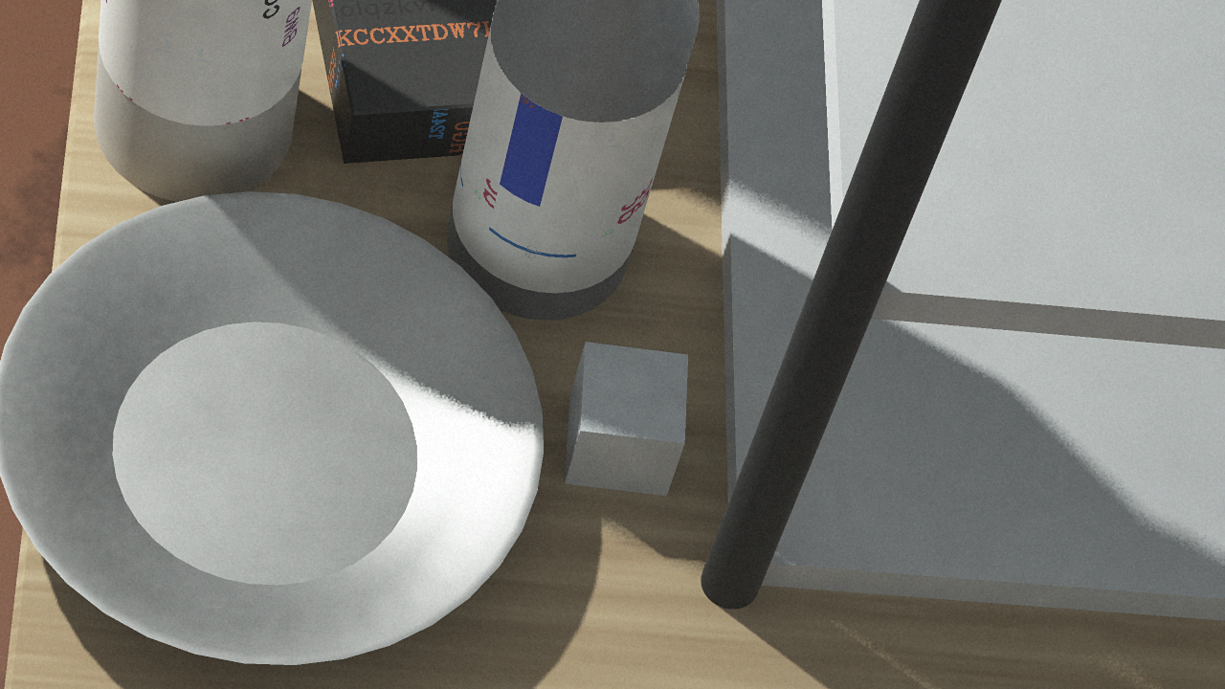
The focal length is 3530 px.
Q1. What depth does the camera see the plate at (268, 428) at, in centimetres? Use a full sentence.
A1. Along the camera's viewing axis, the plate at (268, 428) is 101.4 cm out.

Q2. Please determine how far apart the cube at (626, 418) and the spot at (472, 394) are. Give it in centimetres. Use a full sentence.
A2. The Euclidean distance from the cube at (626, 418) to the spot at (472, 394) measures 4.8 cm.

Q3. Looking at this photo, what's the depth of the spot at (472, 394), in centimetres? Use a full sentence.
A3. Looking through the camera, the spot at (472, 394) is about 102.0 cm away.

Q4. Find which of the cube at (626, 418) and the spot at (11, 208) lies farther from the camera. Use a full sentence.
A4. Seen from the camera, of the cube at (626, 418) and the spot at (11, 208) the further one is the spot at (11, 208).

